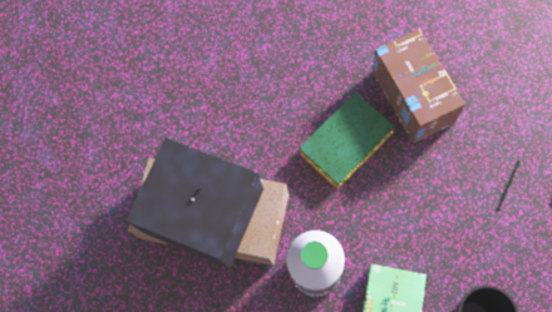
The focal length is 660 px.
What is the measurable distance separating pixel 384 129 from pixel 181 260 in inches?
12.61

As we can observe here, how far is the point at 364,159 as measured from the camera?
2.904ft

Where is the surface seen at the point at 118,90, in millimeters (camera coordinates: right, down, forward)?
(-227, -94, 955)

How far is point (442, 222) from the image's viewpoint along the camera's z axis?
0.869 meters

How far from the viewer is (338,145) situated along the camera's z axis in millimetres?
881

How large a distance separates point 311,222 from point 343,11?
318 mm

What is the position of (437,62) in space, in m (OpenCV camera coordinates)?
(0.211, -0.123, 0.855)

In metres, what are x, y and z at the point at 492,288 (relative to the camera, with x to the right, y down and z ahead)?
(0.246, 0.151, 0.752)

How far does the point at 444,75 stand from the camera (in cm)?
84.9

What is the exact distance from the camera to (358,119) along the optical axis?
889mm

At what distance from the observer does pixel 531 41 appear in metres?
0.933

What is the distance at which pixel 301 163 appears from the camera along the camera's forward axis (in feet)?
2.970

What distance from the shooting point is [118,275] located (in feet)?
2.886

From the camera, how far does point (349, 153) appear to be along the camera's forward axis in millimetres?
877
